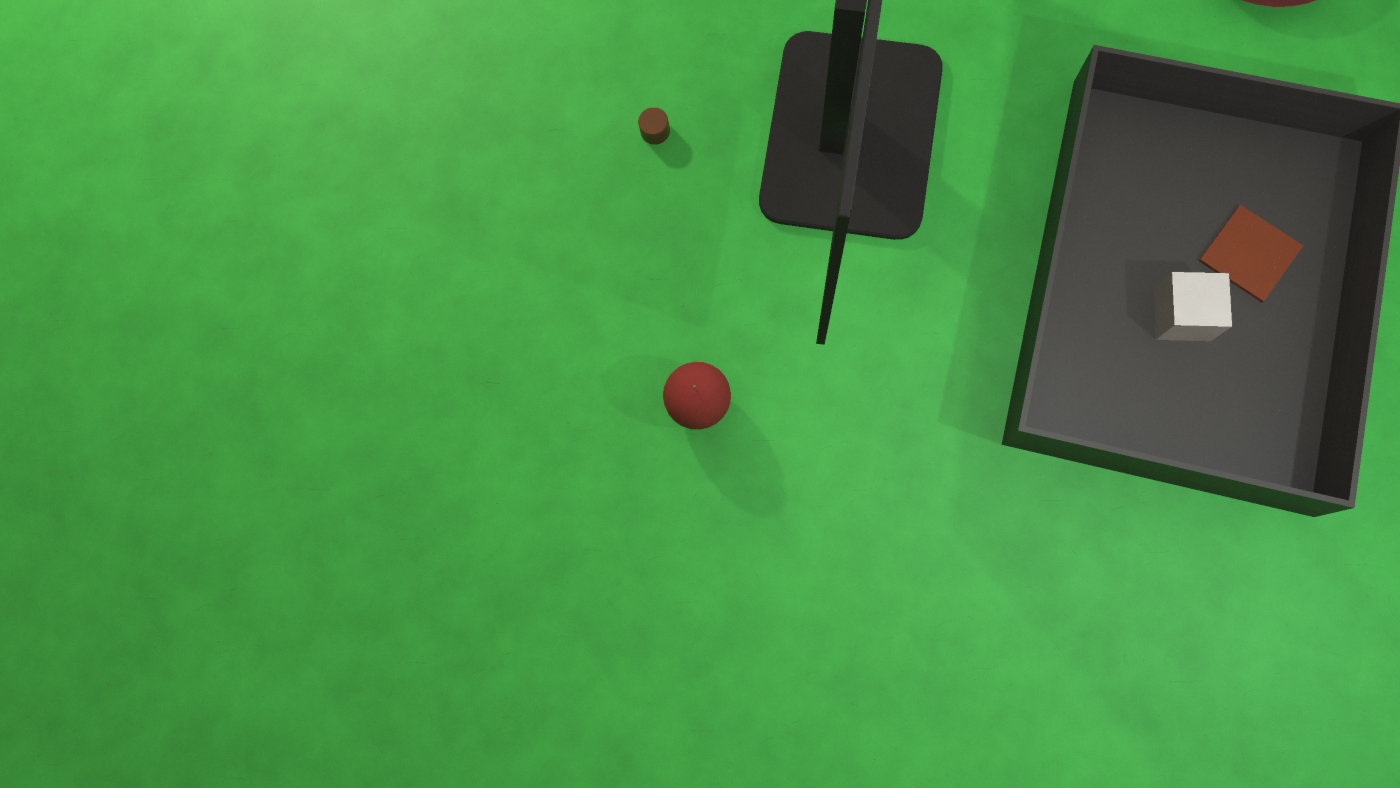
Find the depth of the cylinder @ (654, 125). -> Maybe 117.0 cm.
camera to the monitor @ (885, 143) distance pls -> Estimated at 116.6 cm.
The cylinder @ (654, 125) is how far from the tile @ (1251, 253)? -> Somewhere around 61.9 cm.
please estimate depth for the tile @ (1251, 253) -> 112.0 cm, roughly.
Depth of the spot at pixel (1089, 126) from the viewer? -> Its depth is about 116.5 cm.
